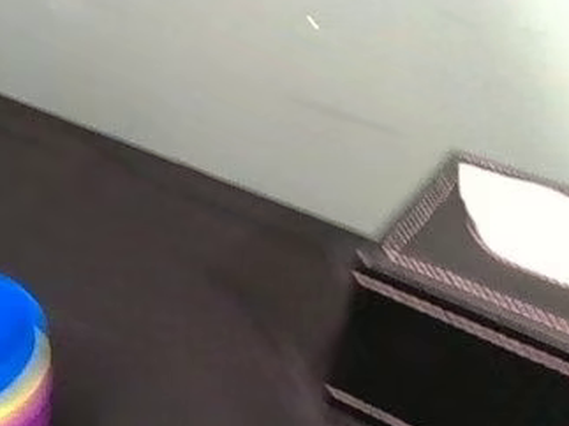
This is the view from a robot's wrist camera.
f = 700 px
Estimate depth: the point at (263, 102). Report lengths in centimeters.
~80 centimeters
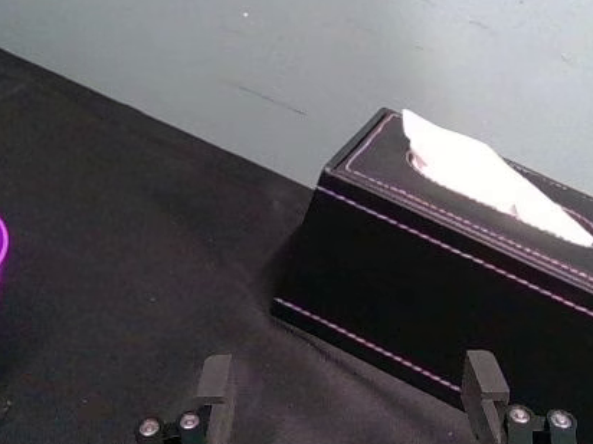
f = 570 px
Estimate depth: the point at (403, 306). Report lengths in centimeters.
~29 centimeters
